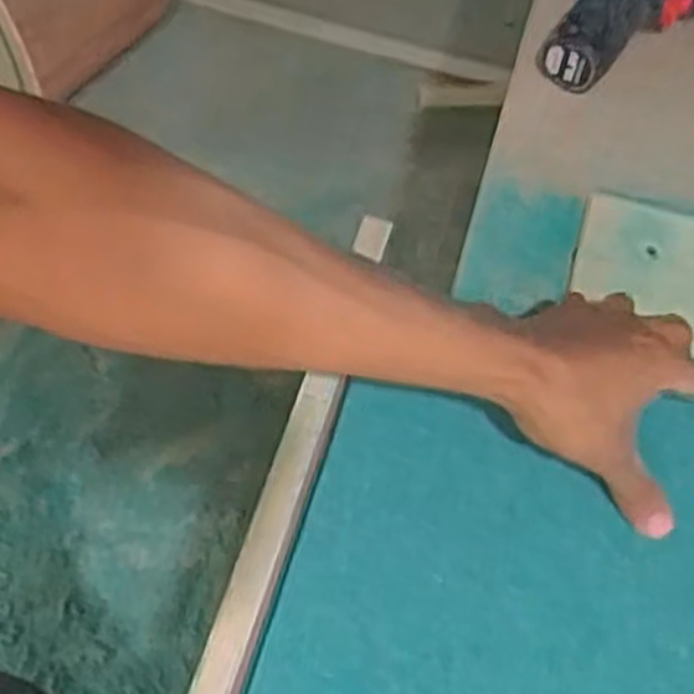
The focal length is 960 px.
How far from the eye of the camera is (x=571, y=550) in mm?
507

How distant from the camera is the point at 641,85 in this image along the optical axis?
0.715 metres

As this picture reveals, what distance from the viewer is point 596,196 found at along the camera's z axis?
655mm

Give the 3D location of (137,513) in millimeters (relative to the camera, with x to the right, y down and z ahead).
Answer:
(-302, 239, 1371)

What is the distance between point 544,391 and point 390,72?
1.483 m

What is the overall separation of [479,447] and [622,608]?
0.111 m

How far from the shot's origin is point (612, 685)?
46.8 cm

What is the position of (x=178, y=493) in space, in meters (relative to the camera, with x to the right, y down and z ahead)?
(-0.245, 0.212, 1.383)

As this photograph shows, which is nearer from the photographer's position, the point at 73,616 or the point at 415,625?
the point at 415,625

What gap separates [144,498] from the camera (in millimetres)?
1381

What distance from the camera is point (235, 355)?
1.322ft

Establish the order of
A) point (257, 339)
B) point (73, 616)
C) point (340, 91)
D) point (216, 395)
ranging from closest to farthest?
point (257, 339) < point (73, 616) < point (216, 395) < point (340, 91)

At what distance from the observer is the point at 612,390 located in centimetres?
46.5

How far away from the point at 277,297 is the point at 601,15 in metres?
0.415

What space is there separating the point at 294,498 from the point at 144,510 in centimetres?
95.1

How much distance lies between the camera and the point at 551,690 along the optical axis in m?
0.466

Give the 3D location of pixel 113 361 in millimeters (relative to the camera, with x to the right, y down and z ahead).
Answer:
(-372, 24, 1523)

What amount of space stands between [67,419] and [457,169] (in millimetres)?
780

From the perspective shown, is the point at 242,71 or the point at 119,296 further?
the point at 242,71

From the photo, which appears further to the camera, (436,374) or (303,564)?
(303,564)

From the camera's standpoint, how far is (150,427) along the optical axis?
1.440 metres

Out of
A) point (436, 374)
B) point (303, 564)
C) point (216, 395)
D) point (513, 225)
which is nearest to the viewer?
point (436, 374)

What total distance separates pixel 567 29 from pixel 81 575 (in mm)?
983
